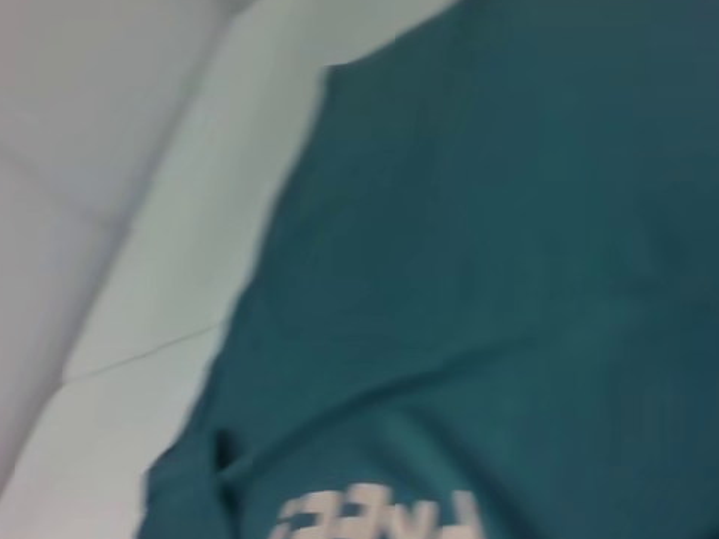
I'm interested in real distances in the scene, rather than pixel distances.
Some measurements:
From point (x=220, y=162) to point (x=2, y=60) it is 0.299 m.
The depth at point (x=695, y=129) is 0.458 m.
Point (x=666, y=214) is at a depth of 0.441 m.
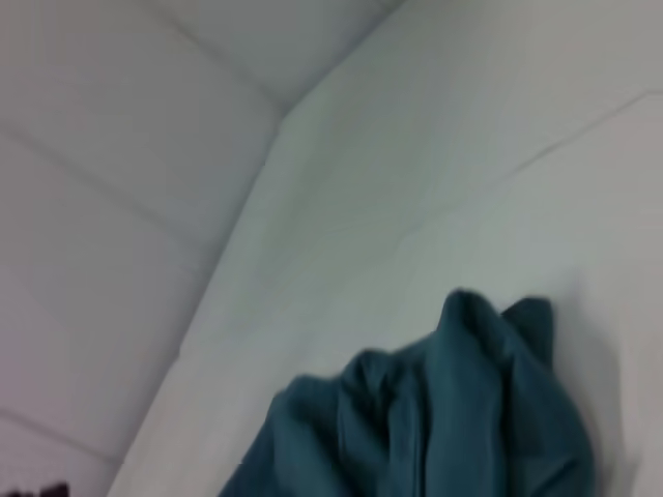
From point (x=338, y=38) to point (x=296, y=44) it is 0.080 m.
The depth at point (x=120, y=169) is 1.055 m.
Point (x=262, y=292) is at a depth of 0.810 m.
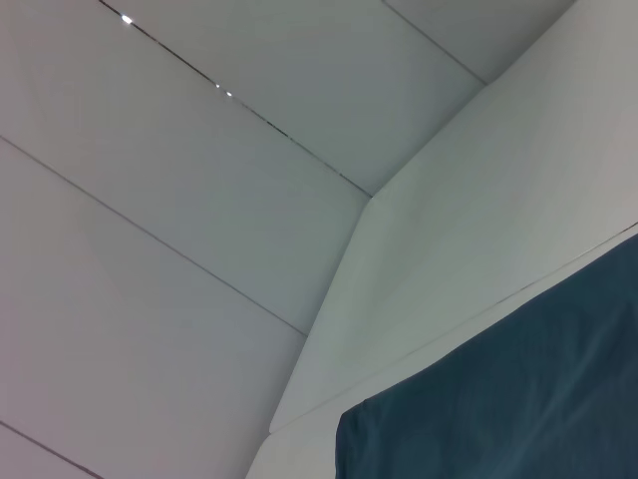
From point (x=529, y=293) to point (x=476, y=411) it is 0.115 m.
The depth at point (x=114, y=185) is 1.080 m.
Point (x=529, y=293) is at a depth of 0.531 m.
